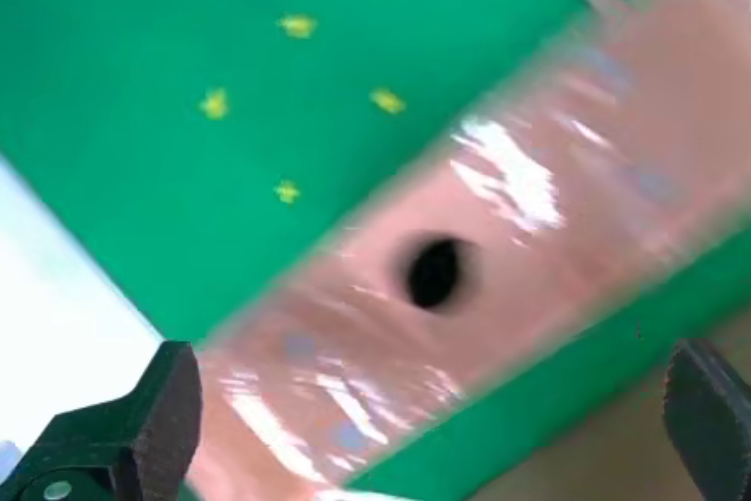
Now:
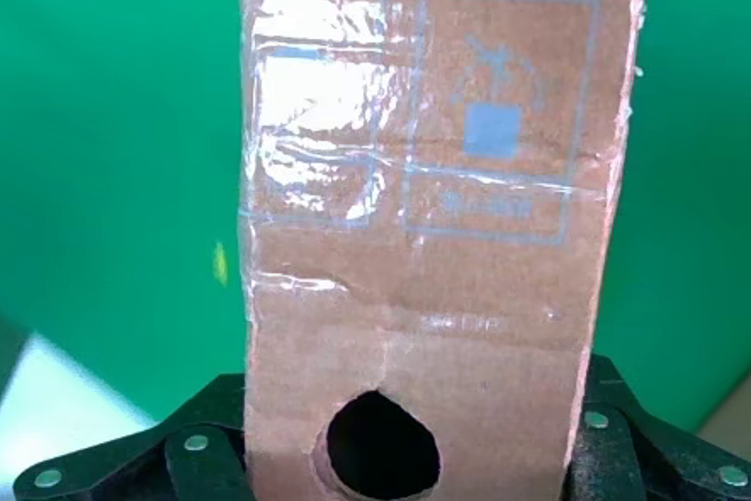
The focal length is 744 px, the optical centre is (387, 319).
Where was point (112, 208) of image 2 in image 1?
out of view
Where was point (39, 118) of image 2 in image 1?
out of view
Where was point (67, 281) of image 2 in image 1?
[6, 43]
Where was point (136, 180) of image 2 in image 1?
out of view
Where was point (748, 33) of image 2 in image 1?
out of view
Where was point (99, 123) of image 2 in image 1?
out of view
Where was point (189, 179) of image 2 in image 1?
out of view
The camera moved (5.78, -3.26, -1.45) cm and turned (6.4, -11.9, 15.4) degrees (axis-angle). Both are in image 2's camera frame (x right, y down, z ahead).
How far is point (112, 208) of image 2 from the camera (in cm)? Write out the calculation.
Match in image 1: out of view, so can't triangulate
Estimated depth: about 46.4 cm
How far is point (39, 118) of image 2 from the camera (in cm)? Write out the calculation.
Match in image 1: out of view, so can't triangulate
Estimated depth: about 46.3 cm
